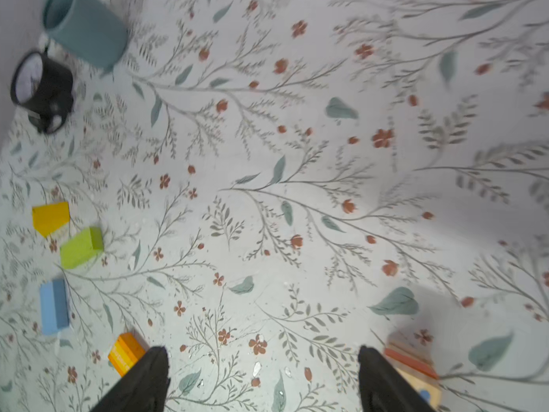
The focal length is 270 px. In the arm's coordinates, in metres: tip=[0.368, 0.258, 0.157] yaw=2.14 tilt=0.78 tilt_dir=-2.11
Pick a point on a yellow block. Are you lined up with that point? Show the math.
Yellow block: pixel (49, 215)
Where the gripper would land if lowered vertically: (329, 312)
Gap right in the picture: about -0.367 m
Gap up in the picture: about 0.104 m
Picture right, in the arm's axes = (cos(yaw), sin(yaw)) = (cos(2.14), sin(2.14)) = (-0.539, 0.842)
Picture up, in the arm's axes = (-sin(yaw), cos(yaw)) = (-0.842, -0.539)
Move = gap right * picture right + gap up * picture up = -0.367 * (-0.539, 0.842) + 0.104 * (-0.842, -0.539) = (0.110, -0.365) m
Target = tip + move = (0.368, 0.258) + (0.110, -0.365) = (0.478, -0.107) m
Length of the move = sqrt(0.110^2 + (-0.365)^2) = 0.381 m
Lined up (within 0.02 m)? 0.381 >= 0.02, so no
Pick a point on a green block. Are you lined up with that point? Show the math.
Green block: pixel (83, 247)
Where the gripper would land if lowered vertically: (329, 312)
Gap right in the picture: about -0.294 m
Gap up in the picture: about 0.061 m
Picture right, in the arm's axes = (cos(yaw), sin(yaw)) = (cos(2.14), sin(2.14)) = (-0.539, 0.842)
Picture up, in the arm's axes = (-sin(yaw), cos(yaw)) = (-0.842, -0.539)
Move = gap right * picture right + gap up * picture up = -0.294 * (-0.539, 0.842) + 0.061 * (-0.842, -0.539) = (0.107, -0.280) m
Target = tip + move = (0.368, 0.258) + (0.107, -0.280) = (0.475, -0.022) m
Length of the move = sqrt(0.107^2 + (-0.280)^2) = 0.300 m
Lined up (within 0.02 m)? 0.300 >= 0.02, so no
